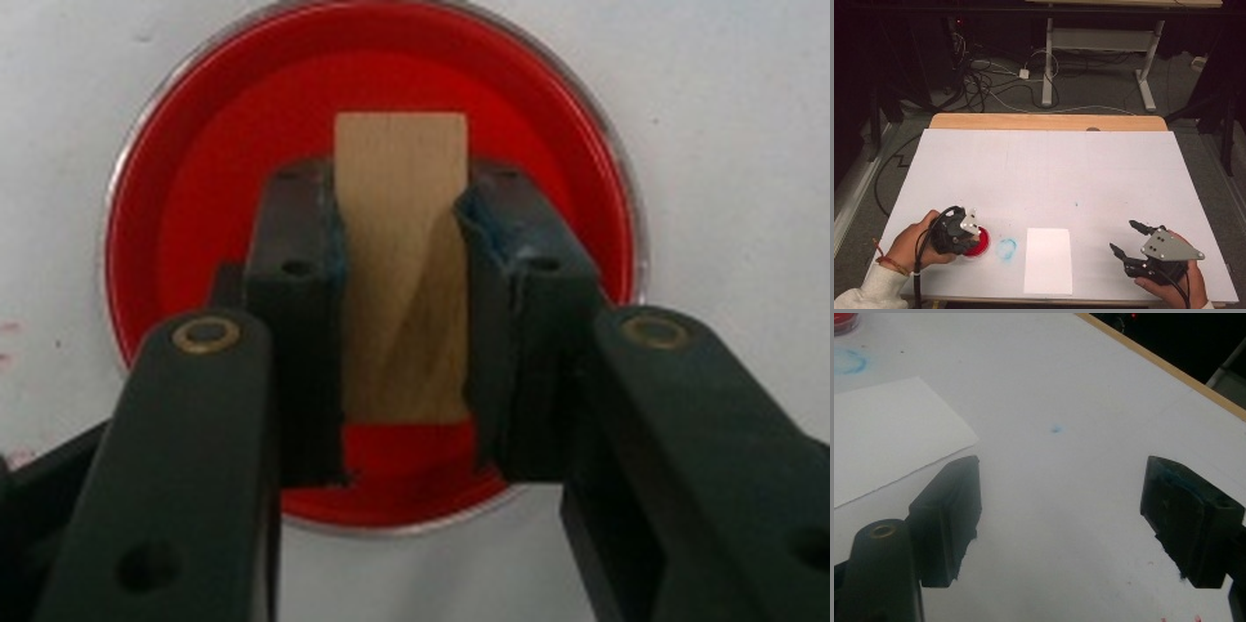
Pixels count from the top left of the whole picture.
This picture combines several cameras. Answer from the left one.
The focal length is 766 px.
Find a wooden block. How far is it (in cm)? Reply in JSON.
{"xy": [402, 261], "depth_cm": 9.4}
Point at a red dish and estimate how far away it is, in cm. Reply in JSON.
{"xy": [188, 180], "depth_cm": 11.4}
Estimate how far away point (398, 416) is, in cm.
9.7
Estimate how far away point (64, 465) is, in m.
0.068
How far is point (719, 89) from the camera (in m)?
0.118
